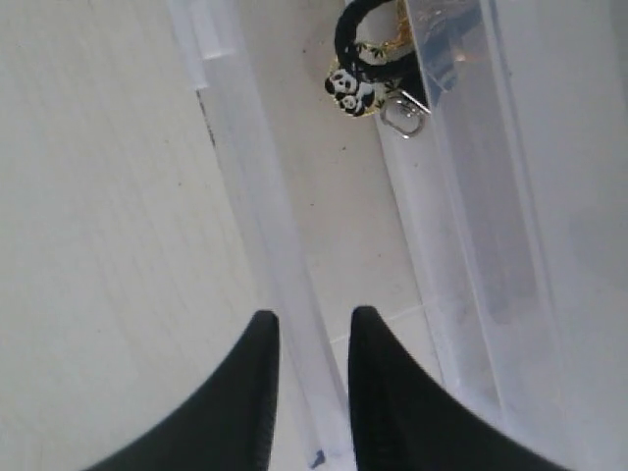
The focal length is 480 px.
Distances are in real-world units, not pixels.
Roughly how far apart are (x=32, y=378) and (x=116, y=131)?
0.084 metres

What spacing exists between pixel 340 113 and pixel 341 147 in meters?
0.013

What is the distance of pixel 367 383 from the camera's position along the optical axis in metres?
0.087

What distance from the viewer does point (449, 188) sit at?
170mm

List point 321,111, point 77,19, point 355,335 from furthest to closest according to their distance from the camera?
point 321,111 > point 77,19 > point 355,335

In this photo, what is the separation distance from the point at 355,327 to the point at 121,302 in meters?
0.093

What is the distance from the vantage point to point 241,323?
0.580ft

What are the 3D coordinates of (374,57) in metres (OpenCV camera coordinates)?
(0.020, -0.052, 0.160)

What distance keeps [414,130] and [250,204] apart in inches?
2.45

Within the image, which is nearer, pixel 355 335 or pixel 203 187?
pixel 355 335

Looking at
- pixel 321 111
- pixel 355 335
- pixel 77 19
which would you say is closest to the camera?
pixel 355 335

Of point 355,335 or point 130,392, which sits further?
point 130,392

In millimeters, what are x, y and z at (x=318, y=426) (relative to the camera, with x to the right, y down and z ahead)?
(2, 79, 184)

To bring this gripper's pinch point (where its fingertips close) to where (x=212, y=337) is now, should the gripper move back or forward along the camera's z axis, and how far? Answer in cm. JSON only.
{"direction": "forward", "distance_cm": 5.5}

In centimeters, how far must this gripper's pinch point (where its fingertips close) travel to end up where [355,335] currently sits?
2.0

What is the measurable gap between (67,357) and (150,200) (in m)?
0.058

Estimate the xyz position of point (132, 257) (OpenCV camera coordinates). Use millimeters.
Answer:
(-60, 14, 163)

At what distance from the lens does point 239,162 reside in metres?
0.168

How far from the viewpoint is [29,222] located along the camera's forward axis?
6.01 inches

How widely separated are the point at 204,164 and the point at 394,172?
7.0 centimetres

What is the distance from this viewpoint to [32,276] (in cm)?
15.5

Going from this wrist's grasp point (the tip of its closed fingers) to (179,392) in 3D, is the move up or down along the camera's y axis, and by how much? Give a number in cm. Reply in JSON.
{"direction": "down", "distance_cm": 3.1}

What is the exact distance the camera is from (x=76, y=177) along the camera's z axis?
0.155m

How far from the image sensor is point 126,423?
16.9 cm

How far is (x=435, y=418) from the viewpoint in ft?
0.239

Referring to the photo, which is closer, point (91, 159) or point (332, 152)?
point (91, 159)

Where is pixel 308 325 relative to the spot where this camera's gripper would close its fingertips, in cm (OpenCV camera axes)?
(-0.1, 0.8, 5.9)
